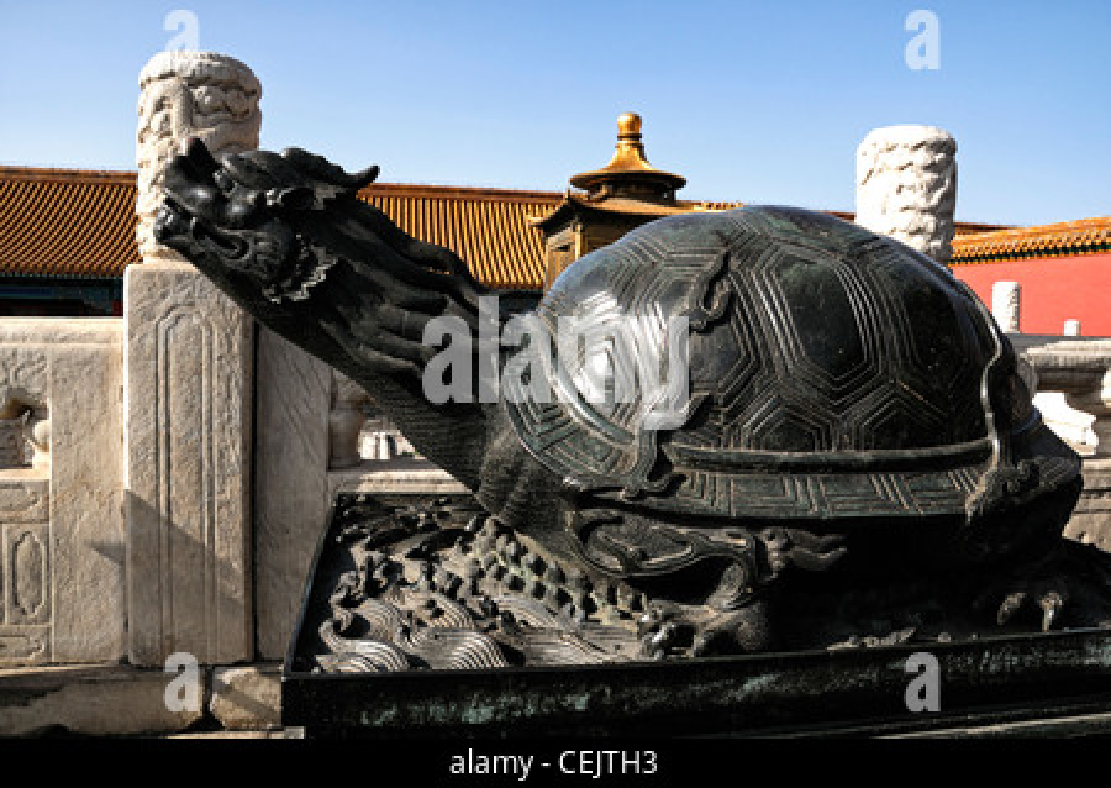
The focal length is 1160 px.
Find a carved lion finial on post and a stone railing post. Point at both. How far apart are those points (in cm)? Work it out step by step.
Carved lion finial on post: pixel (183, 117), depth ≈ 321.2 cm
Stone railing post: pixel (188, 389), depth ≈ 312.5 cm
Difference in the image plane ≈ 75.3 cm
Depth difference = 321.2 - 312.5 = 8.7 cm
Straight-line distance = sqrt(difference in the image plane^2 + depth difference^2) = sqrt(75.3^2 + 8.7^2) = 75.8 cm
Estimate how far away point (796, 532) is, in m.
1.865
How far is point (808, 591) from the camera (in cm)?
192.6
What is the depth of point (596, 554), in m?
1.913
